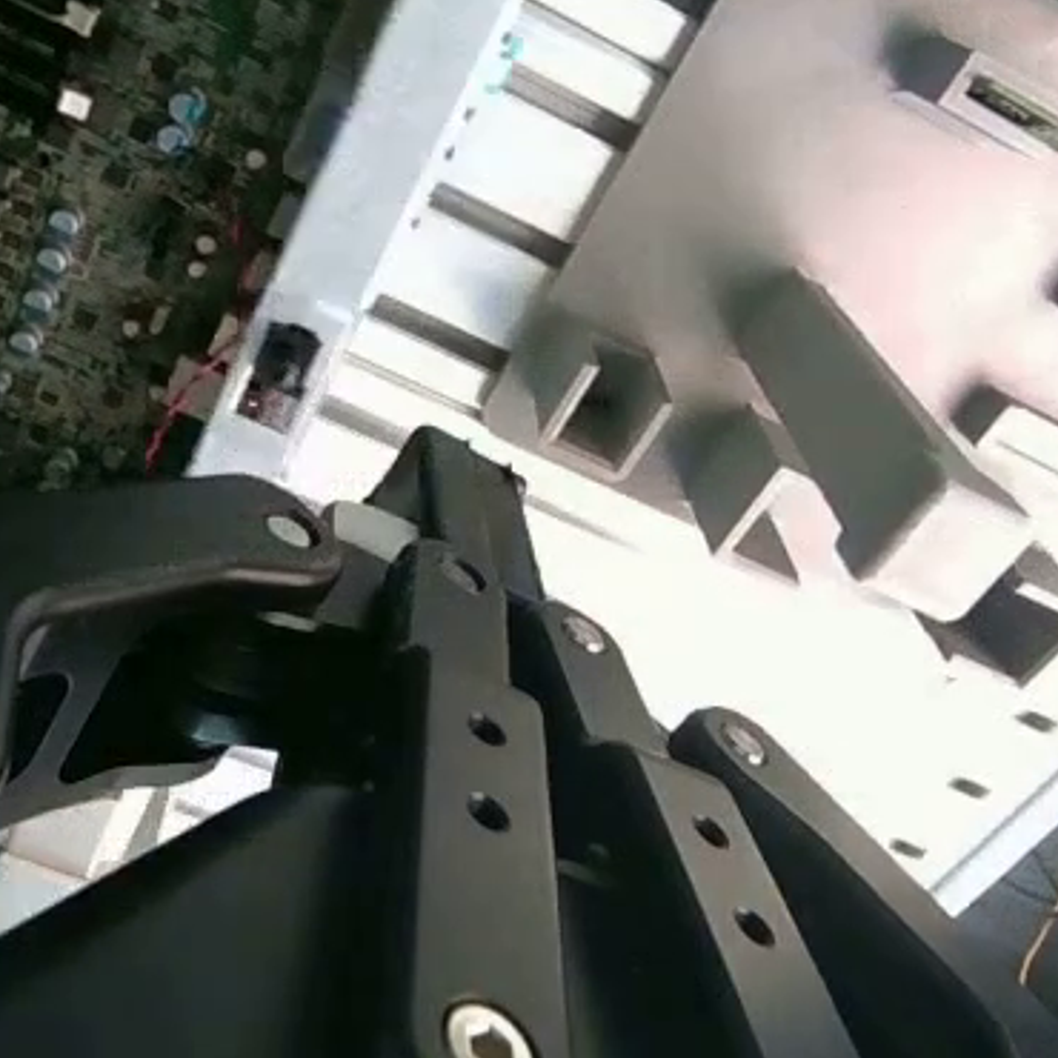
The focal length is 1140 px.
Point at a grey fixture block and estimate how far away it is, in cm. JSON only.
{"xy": [930, 533], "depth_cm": 23.4}
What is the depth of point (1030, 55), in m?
0.310
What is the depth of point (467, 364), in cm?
37.3
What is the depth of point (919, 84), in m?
0.309
